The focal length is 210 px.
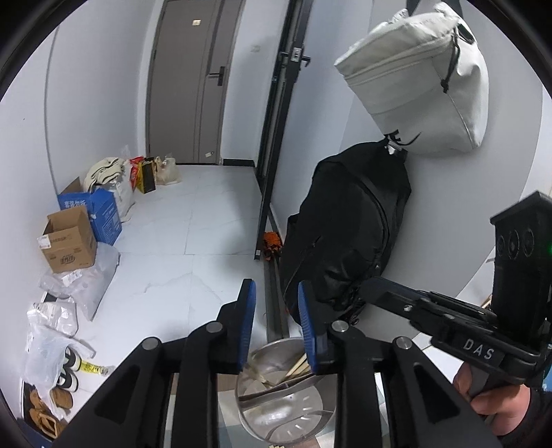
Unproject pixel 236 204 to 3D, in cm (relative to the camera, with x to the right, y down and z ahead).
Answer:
(-30.0, -23.4, 158.4)

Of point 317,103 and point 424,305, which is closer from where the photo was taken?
point 424,305

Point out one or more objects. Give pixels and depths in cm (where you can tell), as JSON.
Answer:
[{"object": "grey door", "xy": [193, 79], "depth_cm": 159.3}, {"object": "black backpack", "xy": [348, 241], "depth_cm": 35.2}, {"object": "blue box", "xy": [100, 214], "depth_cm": 82.7}, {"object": "brown carton", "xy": [69, 241]}, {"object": "white tiled floor", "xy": [193, 227], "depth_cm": 127.0}, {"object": "round metal holder", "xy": [255, 410]}]

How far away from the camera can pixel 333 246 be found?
1.255 ft

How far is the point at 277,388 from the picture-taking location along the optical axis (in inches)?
6.96

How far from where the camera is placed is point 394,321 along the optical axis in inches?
15.45

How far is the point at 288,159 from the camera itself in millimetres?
1111

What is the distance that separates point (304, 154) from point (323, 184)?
1.823 feet

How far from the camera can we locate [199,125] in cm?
192.7

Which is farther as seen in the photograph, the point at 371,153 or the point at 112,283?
the point at 112,283

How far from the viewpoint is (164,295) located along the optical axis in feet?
2.758

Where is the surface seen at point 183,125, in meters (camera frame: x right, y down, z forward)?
(-0.971, -1.159, 1.877)

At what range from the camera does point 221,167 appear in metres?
2.161

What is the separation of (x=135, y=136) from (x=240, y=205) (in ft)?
4.724

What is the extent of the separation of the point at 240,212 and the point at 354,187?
1228mm

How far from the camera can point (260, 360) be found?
0.185 m

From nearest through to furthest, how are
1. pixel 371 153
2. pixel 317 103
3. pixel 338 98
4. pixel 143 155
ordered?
pixel 371 153
pixel 338 98
pixel 317 103
pixel 143 155

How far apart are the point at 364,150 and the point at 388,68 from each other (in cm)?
22.0
